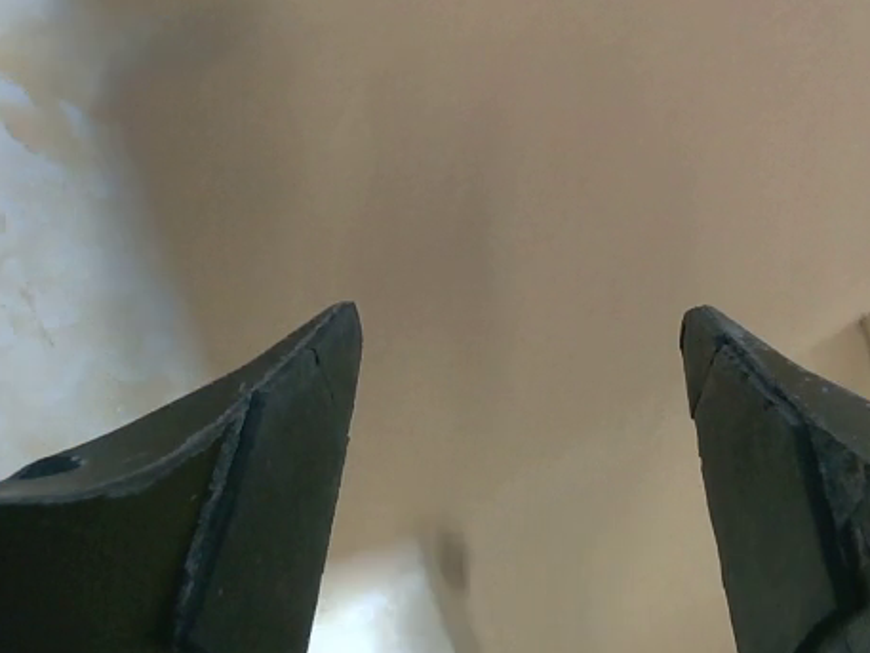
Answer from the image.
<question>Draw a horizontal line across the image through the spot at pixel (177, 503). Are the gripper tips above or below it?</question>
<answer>above</answer>
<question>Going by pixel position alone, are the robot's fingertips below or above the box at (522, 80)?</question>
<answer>below</answer>
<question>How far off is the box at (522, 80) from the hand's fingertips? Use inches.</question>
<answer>6.7</answer>
